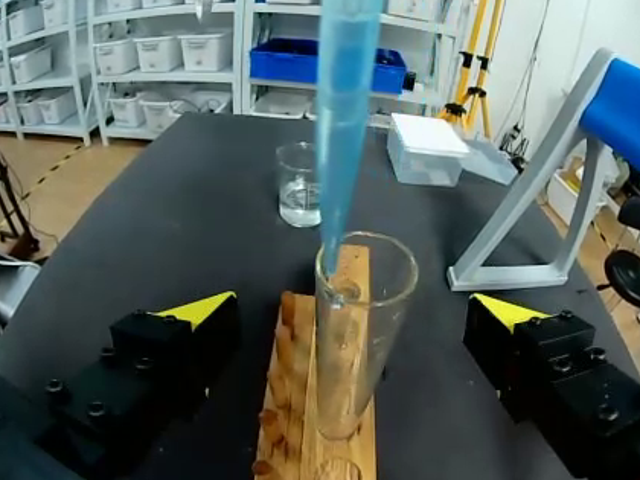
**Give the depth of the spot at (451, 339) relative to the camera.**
about 10.9 inches

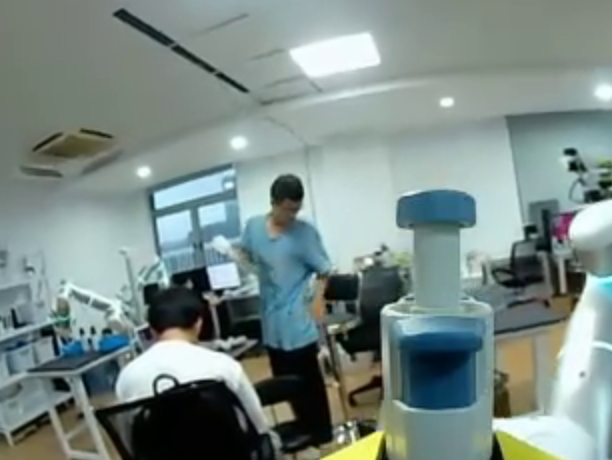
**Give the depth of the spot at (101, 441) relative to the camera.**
about 101.5 inches

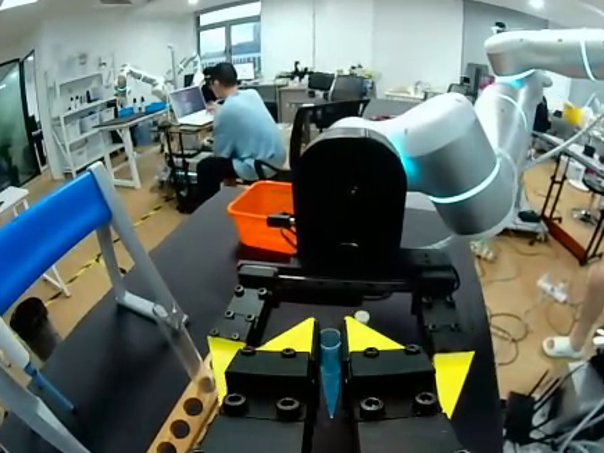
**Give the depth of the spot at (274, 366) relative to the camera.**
about 3.2 inches

